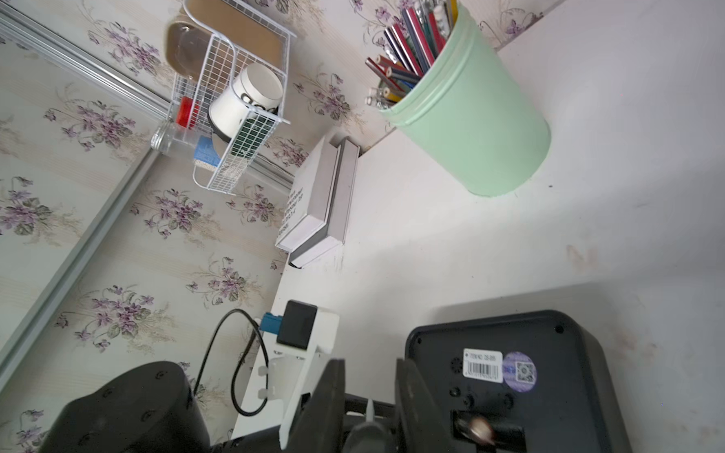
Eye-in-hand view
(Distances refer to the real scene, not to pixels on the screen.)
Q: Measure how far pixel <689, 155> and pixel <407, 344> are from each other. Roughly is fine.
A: Pixel <689, 155> and pixel <407, 344> are 26 cm apart.
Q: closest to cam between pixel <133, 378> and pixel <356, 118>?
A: Pixel <133, 378> and pixel <356, 118> differ in depth, and the closer of them is pixel <133, 378>.
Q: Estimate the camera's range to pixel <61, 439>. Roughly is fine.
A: The camera is separated from pixel <61, 439> by 15 cm.
